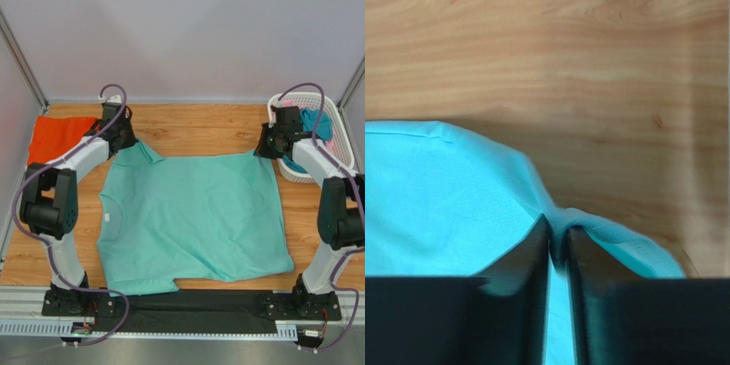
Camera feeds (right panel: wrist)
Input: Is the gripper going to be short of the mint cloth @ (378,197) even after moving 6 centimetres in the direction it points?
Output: yes
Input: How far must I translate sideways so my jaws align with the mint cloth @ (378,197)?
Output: 16.2 centimetres left
